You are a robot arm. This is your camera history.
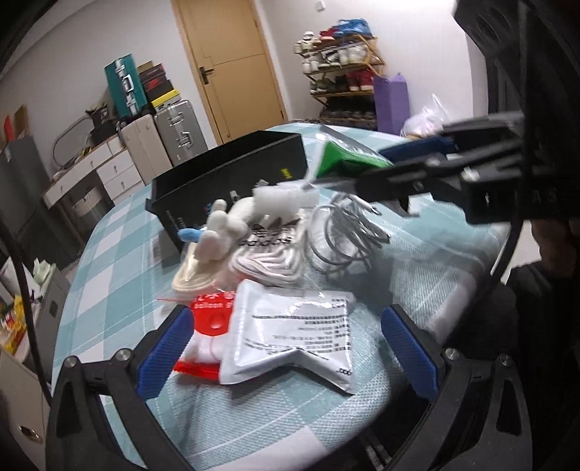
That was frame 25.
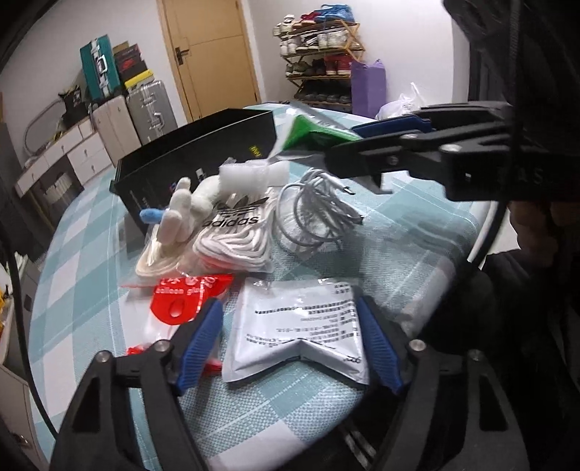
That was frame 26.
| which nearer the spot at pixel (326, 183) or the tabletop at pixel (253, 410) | tabletop at pixel (253, 410) |
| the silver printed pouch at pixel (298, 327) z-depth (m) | 0.11 |
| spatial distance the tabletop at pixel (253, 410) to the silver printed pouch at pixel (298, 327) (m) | 0.06 |
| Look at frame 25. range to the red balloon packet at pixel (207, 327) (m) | 0.13 |
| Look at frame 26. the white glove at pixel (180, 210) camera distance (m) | 0.15 |
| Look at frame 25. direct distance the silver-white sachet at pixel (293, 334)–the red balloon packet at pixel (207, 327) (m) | 0.06 |
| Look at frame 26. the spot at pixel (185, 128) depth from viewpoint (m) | 0.26 |
